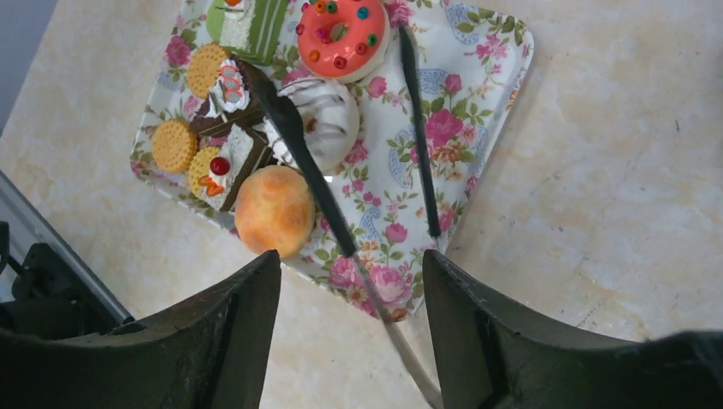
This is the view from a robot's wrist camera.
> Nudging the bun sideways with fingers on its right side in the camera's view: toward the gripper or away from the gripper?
away from the gripper
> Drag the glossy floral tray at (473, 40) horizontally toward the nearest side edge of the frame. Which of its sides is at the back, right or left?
left
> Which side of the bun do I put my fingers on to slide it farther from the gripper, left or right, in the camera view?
right
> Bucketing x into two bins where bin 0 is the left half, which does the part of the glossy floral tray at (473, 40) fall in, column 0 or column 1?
column 1
